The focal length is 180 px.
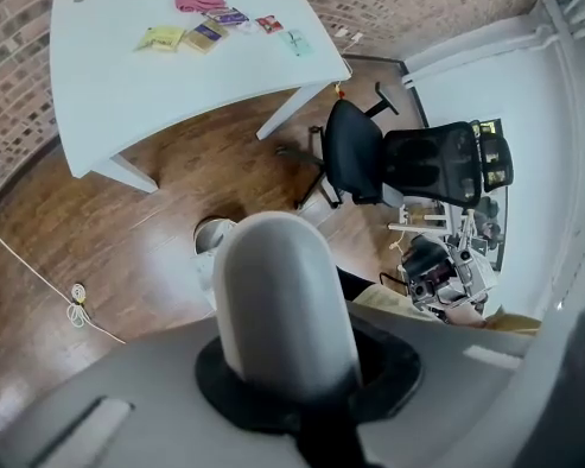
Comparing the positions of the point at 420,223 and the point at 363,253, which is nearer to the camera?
the point at 363,253

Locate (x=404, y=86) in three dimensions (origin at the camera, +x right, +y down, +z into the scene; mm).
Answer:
(1807, -2355, 2004)

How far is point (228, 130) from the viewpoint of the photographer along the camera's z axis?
38.04 inches

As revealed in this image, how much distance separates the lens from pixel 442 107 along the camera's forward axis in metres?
1.880

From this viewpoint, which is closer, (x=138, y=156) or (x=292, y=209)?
(x=138, y=156)

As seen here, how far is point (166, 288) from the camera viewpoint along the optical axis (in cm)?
91.7

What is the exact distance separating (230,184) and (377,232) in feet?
5.117

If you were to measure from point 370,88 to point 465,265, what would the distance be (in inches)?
91.05

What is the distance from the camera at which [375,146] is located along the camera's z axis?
94.0 cm

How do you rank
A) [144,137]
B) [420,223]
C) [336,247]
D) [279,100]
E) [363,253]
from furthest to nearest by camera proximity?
[420,223]
[363,253]
[336,247]
[279,100]
[144,137]

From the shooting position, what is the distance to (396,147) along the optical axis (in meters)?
0.915

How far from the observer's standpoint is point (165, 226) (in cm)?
88.0

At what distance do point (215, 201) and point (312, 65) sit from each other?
851mm

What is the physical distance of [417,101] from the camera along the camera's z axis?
7.101 ft

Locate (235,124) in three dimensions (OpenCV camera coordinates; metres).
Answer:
(-0.369, -0.682, 0.980)

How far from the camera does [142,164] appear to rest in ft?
2.516

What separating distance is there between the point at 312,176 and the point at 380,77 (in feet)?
6.320

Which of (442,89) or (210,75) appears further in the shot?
(442,89)

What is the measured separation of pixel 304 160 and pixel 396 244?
5.464 feet

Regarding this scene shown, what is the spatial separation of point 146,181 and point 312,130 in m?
1.184

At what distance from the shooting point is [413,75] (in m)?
1.784

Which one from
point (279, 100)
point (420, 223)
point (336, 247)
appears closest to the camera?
point (279, 100)

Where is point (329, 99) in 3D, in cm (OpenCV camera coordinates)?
(32.2, -119.9, 131.4)
